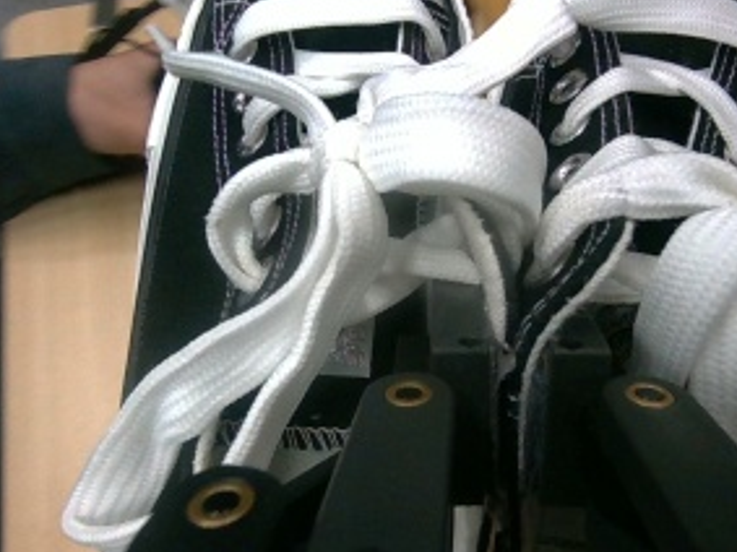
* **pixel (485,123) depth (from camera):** 83 mm
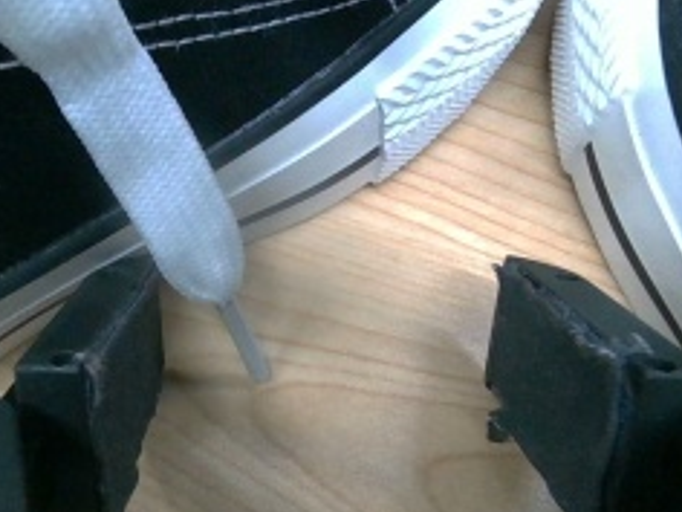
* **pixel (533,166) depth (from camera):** 140 mm
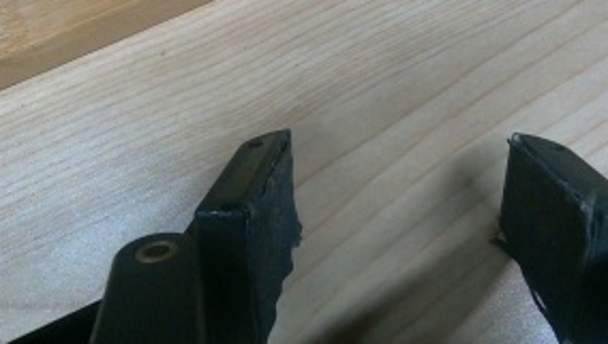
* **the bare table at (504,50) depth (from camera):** 119 mm
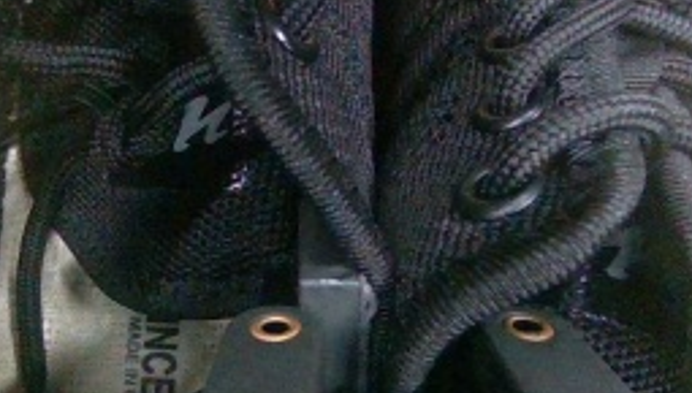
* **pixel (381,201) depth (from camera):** 95 mm
